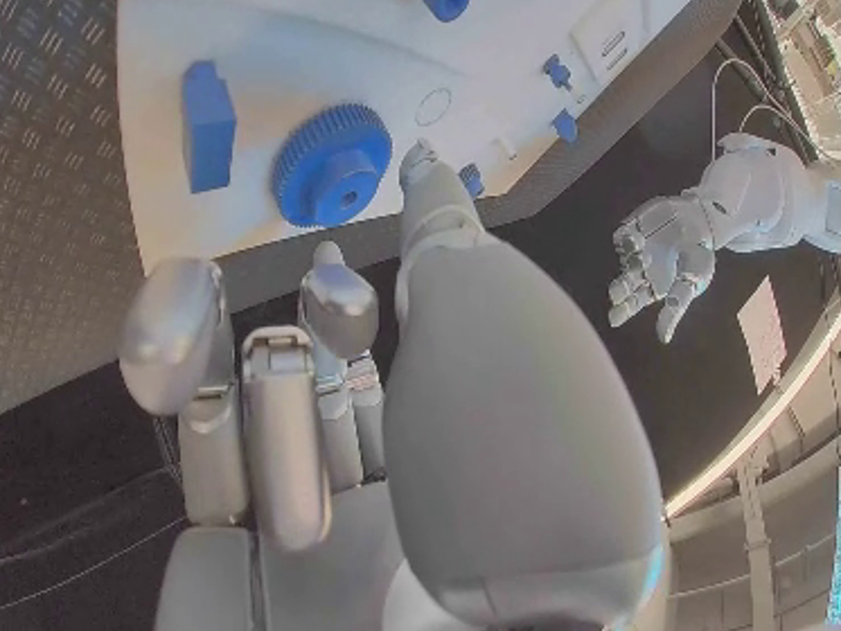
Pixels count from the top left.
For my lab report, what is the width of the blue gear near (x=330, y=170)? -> Approximately 2.2 inches
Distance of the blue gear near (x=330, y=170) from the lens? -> Approximately 4.7 inches
